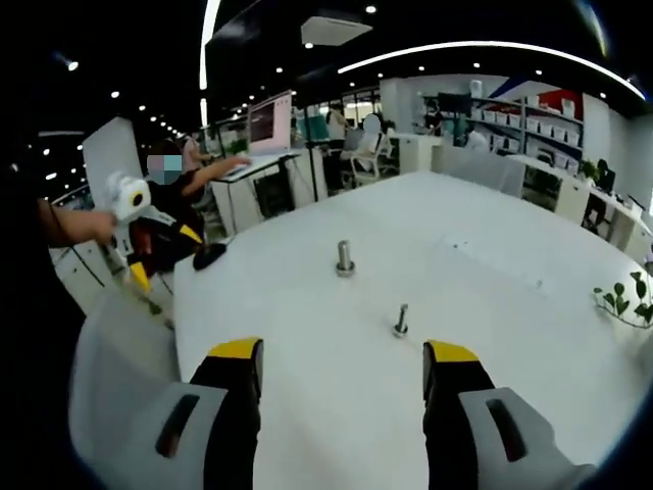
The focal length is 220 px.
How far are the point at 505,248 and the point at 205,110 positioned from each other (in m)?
5.329

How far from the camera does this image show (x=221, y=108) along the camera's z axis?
3549 mm

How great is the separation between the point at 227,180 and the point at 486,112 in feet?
16.627

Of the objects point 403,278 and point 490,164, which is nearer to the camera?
point 403,278

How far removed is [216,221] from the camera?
2.732 m

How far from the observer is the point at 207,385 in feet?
0.198

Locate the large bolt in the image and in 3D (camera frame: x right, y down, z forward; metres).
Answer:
(344, 257), at (0.018, 0.013, 0.381)

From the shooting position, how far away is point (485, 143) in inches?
108.67

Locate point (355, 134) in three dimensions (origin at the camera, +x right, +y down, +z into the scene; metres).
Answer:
(0.272, -1.491, 2.500)

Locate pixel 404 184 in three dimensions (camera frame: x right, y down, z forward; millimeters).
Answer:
(294, -277, 848)

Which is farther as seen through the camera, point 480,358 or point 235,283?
point 235,283

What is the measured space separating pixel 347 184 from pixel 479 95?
3.820m

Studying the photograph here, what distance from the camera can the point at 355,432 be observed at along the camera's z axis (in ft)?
0.567

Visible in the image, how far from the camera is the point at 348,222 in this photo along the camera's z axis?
592 millimetres

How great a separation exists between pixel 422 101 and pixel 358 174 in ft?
9.680

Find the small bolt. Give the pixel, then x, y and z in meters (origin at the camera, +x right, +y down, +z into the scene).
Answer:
[401, 325], at (0.088, 0.098, 0.263)

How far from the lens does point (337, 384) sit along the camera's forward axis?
22.9cm

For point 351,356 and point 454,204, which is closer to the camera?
point 351,356

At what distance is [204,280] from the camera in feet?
1.421
